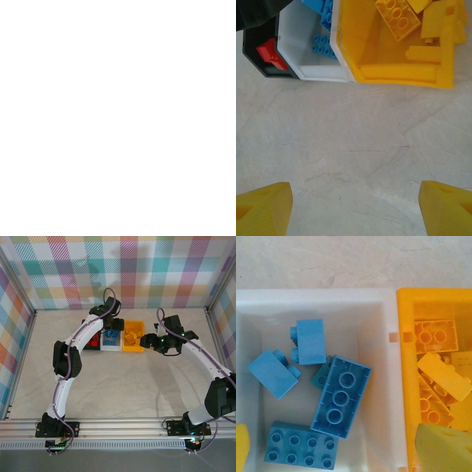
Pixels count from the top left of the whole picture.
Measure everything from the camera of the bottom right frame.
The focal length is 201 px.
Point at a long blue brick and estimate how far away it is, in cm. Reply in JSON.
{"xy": [341, 396], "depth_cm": 15.8}
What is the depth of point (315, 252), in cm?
21.1
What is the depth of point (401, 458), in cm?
13.1
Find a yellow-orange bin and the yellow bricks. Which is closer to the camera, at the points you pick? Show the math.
Yellow-orange bin: pixel (402, 337), depth ≈ 13.8 cm
Yellow bricks: pixel (435, 335), depth ≈ 18.3 cm
Compare the depths: 13.8 < 18.3
Closer to the camera: yellow-orange bin
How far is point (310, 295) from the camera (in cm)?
13.7
